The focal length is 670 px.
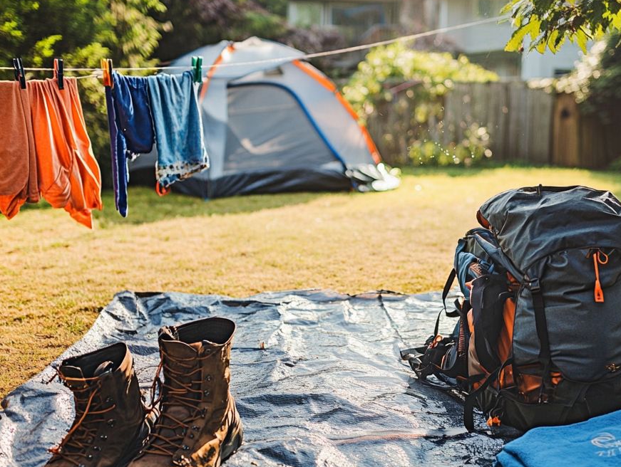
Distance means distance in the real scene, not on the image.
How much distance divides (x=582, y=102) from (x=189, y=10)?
688cm

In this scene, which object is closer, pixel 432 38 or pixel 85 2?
pixel 85 2

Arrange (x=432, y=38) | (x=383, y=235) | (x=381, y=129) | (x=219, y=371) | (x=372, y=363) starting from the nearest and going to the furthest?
(x=219, y=371) → (x=372, y=363) → (x=383, y=235) → (x=381, y=129) → (x=432, y=38)

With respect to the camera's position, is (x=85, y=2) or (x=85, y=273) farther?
(x=85, y=2)

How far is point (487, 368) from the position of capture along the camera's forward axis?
2450mm

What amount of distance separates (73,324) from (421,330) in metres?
1.82

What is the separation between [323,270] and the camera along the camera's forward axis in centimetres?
467

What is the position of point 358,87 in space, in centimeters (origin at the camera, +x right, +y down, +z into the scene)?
(81, -242, 1132)

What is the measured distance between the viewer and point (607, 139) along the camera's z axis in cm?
1136

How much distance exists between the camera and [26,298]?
13.3 feet

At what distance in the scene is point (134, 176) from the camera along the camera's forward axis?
8802 mm

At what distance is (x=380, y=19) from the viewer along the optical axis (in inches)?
1051

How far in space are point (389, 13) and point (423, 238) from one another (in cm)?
2263

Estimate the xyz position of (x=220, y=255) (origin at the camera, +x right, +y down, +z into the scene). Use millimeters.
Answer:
(-676, 167, 5140)

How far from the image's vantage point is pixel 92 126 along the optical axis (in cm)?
742

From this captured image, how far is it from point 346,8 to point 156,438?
83.5ft

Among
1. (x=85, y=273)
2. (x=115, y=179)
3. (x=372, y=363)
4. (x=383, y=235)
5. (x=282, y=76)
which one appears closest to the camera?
(x=372, y=363)

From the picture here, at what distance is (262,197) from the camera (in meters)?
7.98

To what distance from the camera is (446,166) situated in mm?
11172

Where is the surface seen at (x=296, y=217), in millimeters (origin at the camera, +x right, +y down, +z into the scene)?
(-137, -155, 6664)

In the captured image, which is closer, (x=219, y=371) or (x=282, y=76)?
(x=219, y=371)

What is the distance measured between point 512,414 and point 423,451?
35 centimetres

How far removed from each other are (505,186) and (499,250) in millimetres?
6151
